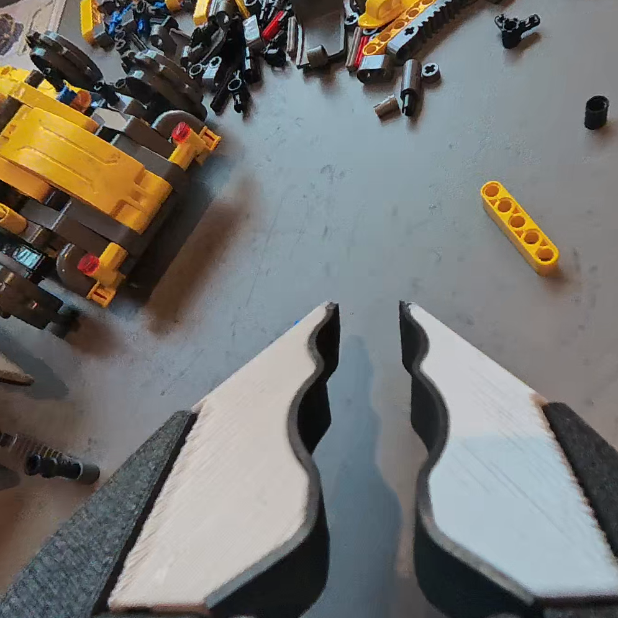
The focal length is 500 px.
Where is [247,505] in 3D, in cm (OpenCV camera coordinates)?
(-0.9, 3.0, 7.4)

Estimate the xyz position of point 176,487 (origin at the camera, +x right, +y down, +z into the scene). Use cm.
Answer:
(-2.0, 2.9, 7.9)

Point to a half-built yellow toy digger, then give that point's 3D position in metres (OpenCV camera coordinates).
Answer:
[30,163], at (-0.103, -0.052, 0.214)

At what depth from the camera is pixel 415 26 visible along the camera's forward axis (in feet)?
0.73

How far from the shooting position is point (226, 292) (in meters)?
0.21

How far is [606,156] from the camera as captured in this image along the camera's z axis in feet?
0.55

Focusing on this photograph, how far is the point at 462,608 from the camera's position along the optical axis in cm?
6.6

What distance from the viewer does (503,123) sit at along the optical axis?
19.1cm

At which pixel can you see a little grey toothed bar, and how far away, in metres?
[35, 448], 0.218 metres

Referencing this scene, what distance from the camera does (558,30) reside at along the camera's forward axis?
0.20 meters

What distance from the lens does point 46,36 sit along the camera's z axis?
0.929ft

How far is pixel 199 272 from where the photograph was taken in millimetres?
225
